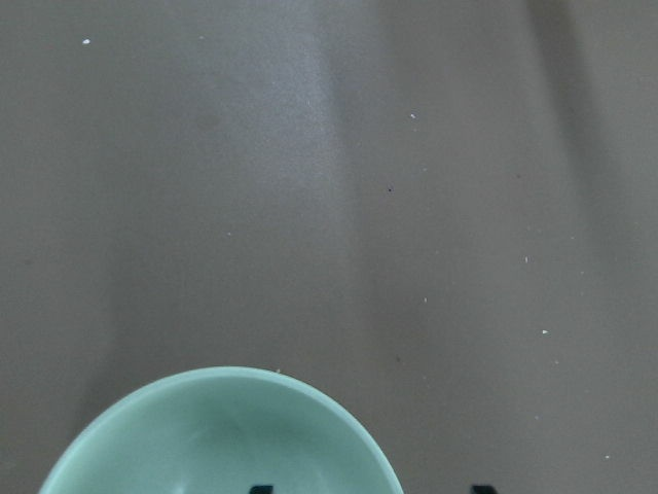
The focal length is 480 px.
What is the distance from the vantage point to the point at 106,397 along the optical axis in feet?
0.729

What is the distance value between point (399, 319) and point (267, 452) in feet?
0.285

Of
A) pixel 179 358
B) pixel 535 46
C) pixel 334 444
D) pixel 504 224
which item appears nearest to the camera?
pixel 334 444

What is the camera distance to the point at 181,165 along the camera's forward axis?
0.810ft

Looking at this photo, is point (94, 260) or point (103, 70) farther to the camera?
point (103, 70)

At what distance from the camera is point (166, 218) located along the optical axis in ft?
0.790

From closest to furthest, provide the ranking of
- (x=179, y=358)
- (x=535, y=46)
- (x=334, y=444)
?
(x=334, y=444), (x=179, y=358), (x=535, y=46)

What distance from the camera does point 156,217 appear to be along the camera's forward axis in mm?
241

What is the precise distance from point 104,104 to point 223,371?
16.3 centimetres

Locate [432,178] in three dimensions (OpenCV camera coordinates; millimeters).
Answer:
(54, -35, 252)

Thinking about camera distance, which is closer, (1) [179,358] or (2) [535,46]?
(1) [179,358]

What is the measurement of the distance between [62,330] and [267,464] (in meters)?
0.116

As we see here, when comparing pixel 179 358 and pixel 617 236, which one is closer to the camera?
pixel 179 358

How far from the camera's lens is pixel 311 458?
212mm

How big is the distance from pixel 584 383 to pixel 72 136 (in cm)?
28.9

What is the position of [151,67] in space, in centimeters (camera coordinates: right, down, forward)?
(-9.7, -9.6, 25.7)

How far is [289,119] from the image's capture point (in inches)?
10.03

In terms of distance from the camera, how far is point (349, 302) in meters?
0.237

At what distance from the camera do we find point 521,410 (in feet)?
0.757

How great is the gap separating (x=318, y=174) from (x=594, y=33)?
0.601 ft

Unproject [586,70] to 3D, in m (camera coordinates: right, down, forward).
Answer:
(0.146, -0.099, 0.270)

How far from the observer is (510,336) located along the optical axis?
23.8 cm

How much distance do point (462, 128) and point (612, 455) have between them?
180 millimetres
